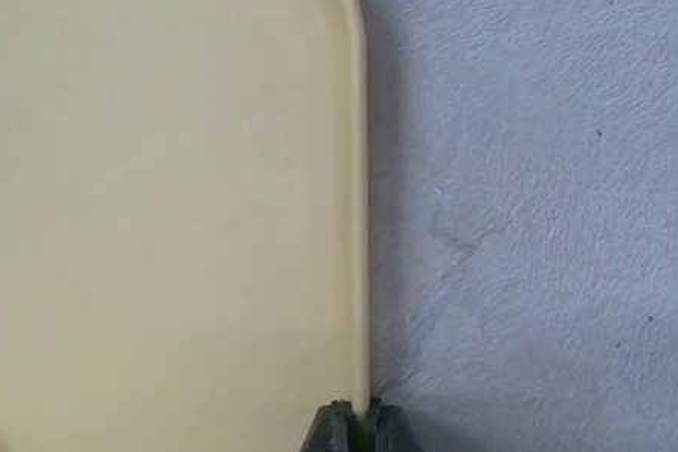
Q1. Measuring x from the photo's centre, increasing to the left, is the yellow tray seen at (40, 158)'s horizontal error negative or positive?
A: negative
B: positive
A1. B: positive

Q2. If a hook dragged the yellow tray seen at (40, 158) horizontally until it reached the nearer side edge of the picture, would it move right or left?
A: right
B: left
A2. B: left

